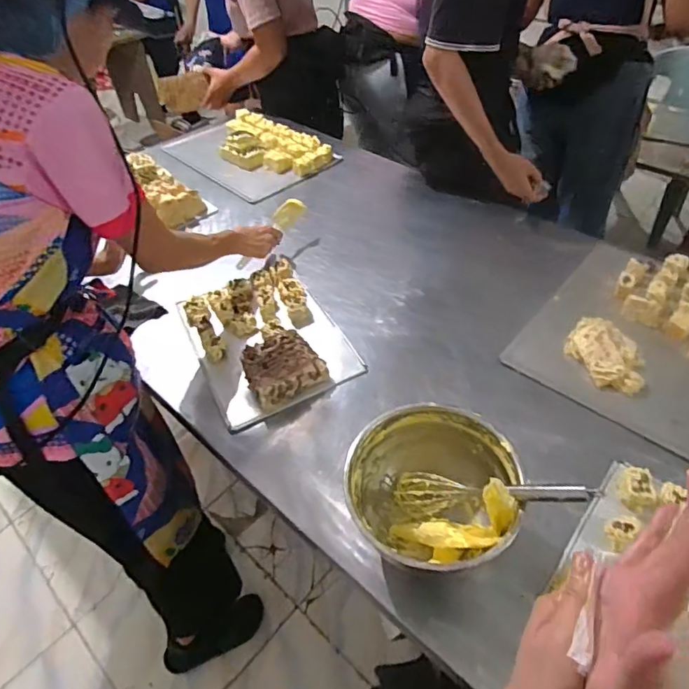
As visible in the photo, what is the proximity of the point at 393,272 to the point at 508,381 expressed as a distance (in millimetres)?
380

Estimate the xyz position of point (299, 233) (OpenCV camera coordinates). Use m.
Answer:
(-0.104, -0.268, 1.179)

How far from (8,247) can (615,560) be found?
2.332 feet

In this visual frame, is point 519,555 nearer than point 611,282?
Yes

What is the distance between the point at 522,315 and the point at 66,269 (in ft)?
2.522

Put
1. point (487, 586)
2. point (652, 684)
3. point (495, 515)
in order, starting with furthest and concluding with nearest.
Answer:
point (487, 586) > point (495, 515) > point (652, 684)

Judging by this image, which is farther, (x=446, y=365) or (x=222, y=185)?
(x=222, y=185)

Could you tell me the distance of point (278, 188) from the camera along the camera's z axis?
1.322 m

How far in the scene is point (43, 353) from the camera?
26.57 inches

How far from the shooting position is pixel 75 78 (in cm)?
63.5

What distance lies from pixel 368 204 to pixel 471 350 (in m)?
0.586

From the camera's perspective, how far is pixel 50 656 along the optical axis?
1.348 metres

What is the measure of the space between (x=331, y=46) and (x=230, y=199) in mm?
779

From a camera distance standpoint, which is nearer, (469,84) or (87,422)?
(87,422)

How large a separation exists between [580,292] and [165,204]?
3.166 feet

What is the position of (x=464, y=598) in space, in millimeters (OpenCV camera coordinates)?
(152, 314, 625)

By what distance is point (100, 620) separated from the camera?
1.402 m

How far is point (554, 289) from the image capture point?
3.256 ft

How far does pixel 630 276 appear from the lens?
3.064ft

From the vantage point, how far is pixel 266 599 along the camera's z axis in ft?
4.454

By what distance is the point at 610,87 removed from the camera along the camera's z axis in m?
1.454

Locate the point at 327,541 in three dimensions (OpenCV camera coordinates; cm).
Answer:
(-2.1, 26.7, 69.3)

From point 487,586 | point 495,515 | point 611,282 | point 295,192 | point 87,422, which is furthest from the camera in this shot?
point 295,192
